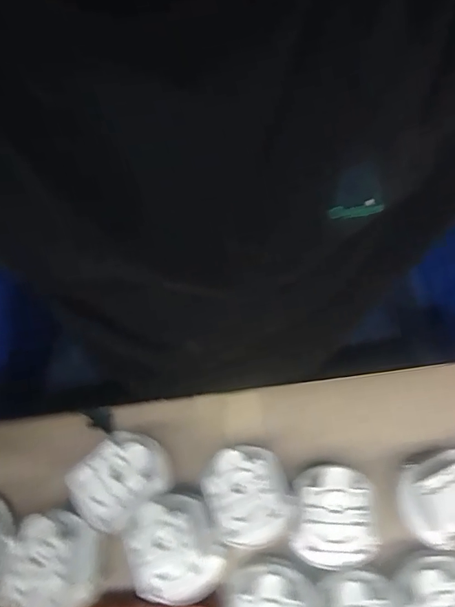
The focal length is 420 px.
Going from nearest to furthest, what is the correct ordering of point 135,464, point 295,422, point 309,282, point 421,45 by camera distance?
point 421,45 < point 309,282 < point 135,464 < point 295,422

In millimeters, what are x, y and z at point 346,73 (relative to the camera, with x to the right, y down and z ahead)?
(48, -91, 163)

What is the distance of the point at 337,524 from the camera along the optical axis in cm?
28.8

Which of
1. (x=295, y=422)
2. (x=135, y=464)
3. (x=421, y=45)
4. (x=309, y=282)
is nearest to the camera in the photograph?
(x=421, y=45)

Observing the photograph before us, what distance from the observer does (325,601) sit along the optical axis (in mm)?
276

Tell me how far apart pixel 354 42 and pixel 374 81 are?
0.017 m

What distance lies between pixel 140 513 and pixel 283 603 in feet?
0.382

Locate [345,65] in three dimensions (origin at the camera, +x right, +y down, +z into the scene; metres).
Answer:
(0.047, -0.093, 0.161)

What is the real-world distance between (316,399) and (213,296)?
0.440 ft

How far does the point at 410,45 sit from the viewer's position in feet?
0.507

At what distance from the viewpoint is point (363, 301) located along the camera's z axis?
0.310 meters

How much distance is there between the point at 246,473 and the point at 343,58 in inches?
10.47

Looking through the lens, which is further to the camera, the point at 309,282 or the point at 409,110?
the point at 309,282

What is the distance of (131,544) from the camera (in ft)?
1.015

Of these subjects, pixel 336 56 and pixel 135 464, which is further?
pixel 135 464

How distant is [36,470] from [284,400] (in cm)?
22.3

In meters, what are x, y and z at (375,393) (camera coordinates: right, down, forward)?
(0.131, 0.079, 0.353)

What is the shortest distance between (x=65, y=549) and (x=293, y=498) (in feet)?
0.545

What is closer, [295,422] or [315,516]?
[315,516]

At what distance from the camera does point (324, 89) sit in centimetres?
17.0

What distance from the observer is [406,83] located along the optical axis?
6.47 inches

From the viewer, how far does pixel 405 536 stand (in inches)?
12.16

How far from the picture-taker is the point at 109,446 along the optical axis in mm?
329
